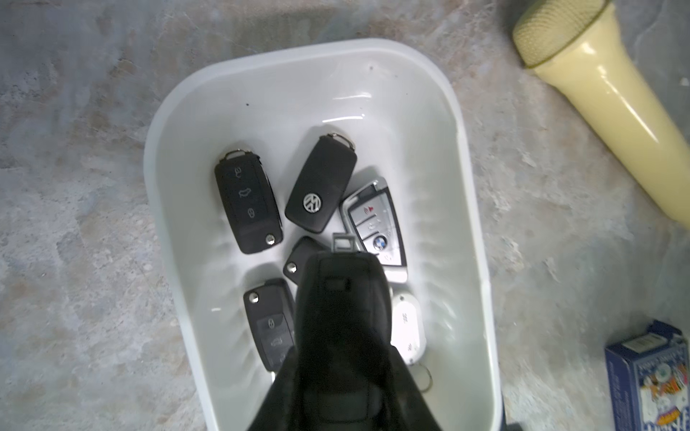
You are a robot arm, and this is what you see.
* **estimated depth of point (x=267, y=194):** 0.168 m
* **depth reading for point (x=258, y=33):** 0.176 m
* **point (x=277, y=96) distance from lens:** 0.153 m
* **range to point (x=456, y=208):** 0.142 m
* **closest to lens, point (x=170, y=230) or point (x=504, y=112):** point (x=170, y=230)
